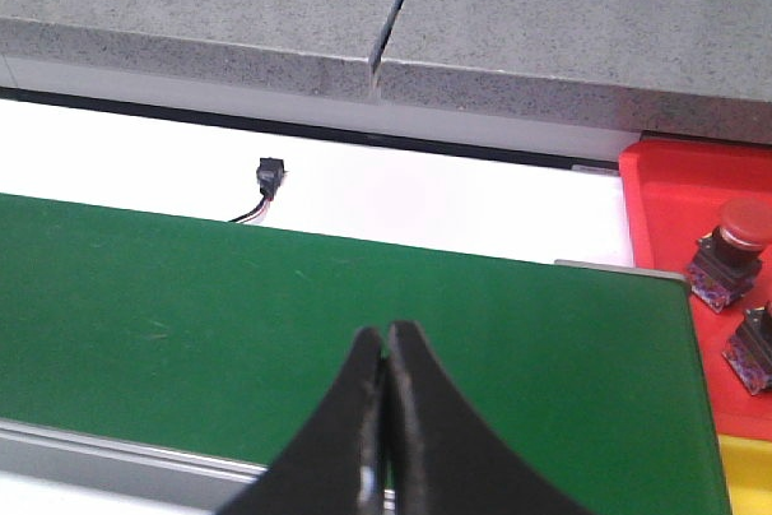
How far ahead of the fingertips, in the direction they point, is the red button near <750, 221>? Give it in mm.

Close to 269 mm.

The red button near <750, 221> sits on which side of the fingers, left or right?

Hmm, right.

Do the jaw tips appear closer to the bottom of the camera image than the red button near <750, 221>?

Yes.

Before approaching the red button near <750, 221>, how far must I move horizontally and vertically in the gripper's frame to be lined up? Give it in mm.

The gripper should go 225 mm to the right and 78 mm down.

